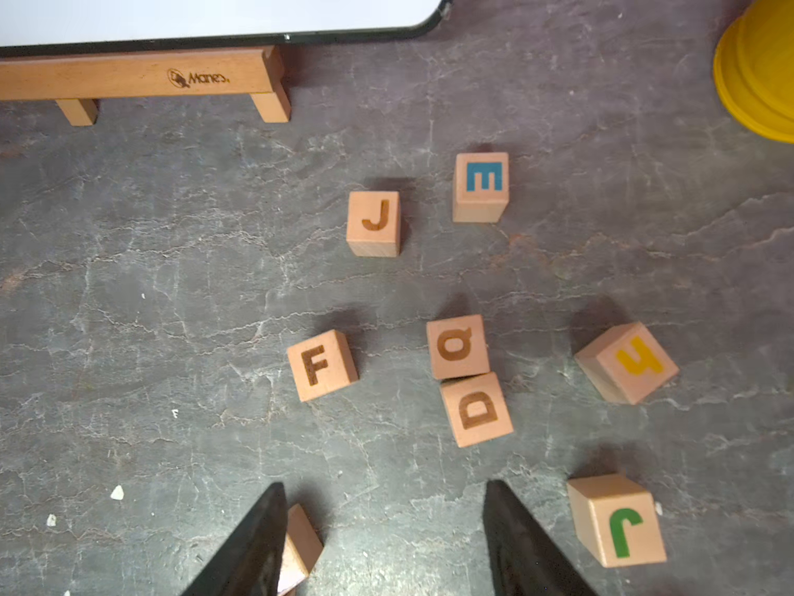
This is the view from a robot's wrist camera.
**So, the whiteboard at (209, 22) or the lettered cube at (615, 520), which would you say is closer to the gripper's fingertips?
(1) the lettered cube
(2) the whiteboard**
1

**Look at the lettered cube at (615, 520): is the yellow pencil bucket at (775, 50) to its left or its right in the photo?
(1) right
(2) left**
1

**do the fingertips overshoot the yellow pencil bucket at (775, 50) when the gripper goes 0.2 meters forward?
(1) No
(2) Yes**
2

